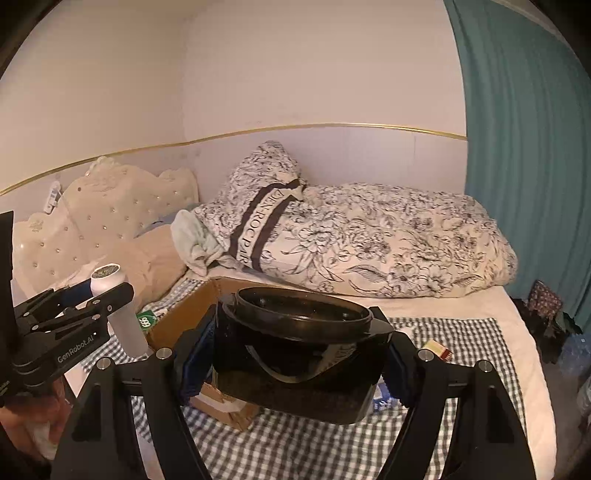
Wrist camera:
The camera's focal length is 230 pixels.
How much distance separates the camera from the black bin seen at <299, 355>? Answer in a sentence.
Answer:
Looking through the camera, the black bin seen at <299, 355> is about 0.075 meters away.
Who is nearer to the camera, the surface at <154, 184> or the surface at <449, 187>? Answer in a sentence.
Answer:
Comparing the surface at <154, 184> and the surface at <449, 187>, the smaller distance from the camera belongs to the surface at <449, 187>.
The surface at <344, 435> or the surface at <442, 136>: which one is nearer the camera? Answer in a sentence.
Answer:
Of the surface at <344, 435> and the surface at <442, 136>, the lower depth value goes to the surface at <344, 435>.
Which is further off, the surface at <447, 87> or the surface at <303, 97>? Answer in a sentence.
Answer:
Ranking the surface at <447, 87> and the surface at <303, 97> by depth, the farther comes out as the surface at <303, 97>.
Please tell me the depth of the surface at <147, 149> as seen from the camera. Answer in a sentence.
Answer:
From where the picture was taken, the surface at <147, 149> is about 1.314 meters away.
